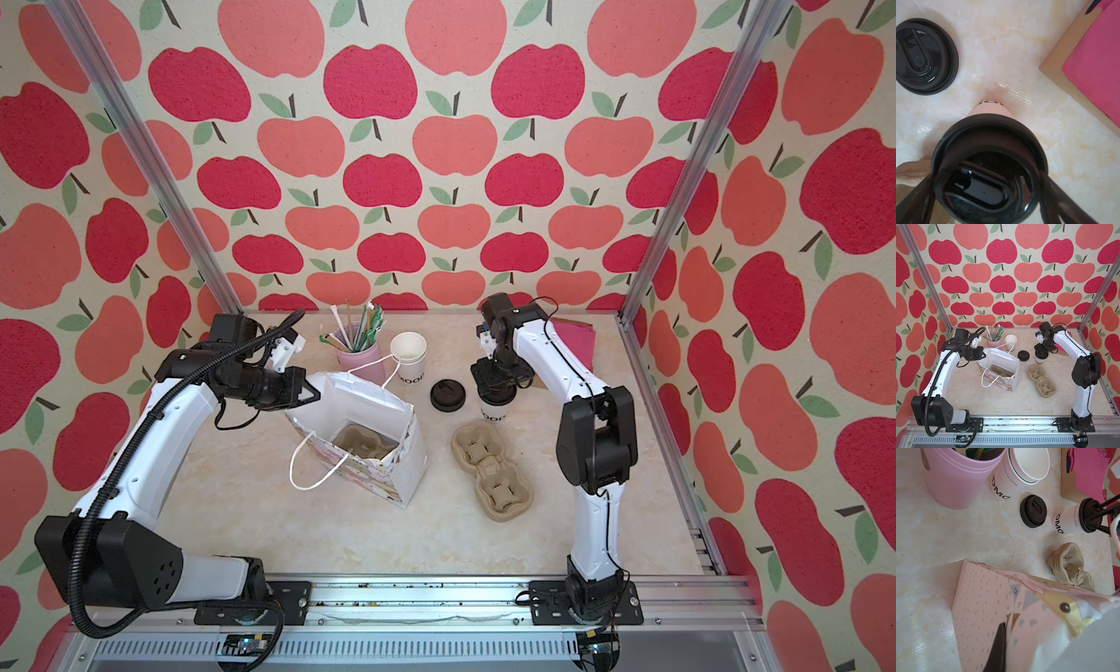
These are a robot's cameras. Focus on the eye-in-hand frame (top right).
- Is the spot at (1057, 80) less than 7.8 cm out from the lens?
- no
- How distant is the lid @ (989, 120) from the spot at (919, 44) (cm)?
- approx. 13.3 cm
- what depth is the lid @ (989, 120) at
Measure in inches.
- approx. 3.2 in
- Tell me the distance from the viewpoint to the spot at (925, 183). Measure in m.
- approx. 0.073 m
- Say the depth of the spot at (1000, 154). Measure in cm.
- approx. 8.0 cm
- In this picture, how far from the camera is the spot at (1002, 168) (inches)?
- approx. 3.2 in
